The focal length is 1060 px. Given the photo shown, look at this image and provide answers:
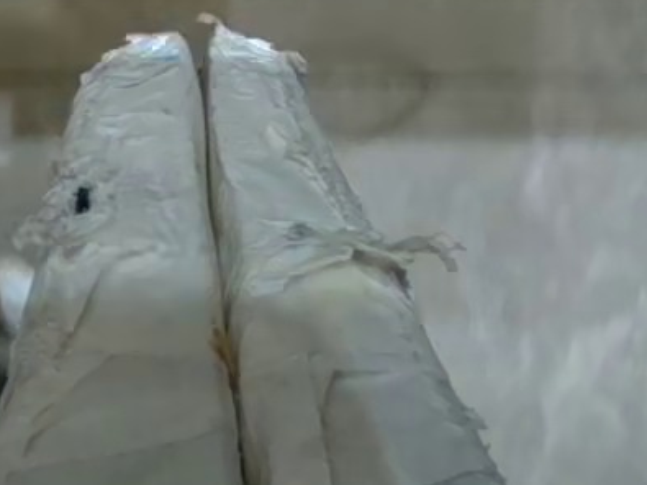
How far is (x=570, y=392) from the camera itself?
0.816m

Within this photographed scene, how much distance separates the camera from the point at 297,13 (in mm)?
712

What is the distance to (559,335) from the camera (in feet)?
2.648

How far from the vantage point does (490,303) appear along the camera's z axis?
79.2 centimetres

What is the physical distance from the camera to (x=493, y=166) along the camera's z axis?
0.767 meters

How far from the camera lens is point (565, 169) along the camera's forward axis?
2.550 ft

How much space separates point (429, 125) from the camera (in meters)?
0.749

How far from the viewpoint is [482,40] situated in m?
0.740

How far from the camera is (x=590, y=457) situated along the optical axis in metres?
0.827
